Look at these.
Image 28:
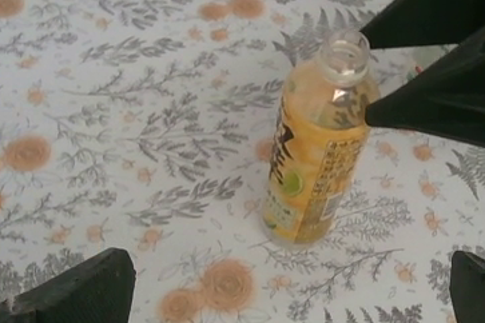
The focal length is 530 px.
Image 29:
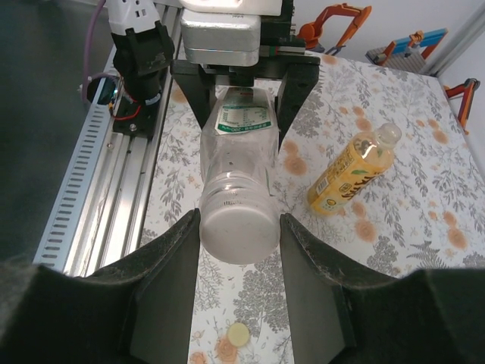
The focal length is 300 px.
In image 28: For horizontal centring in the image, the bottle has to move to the left.
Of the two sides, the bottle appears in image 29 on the right.
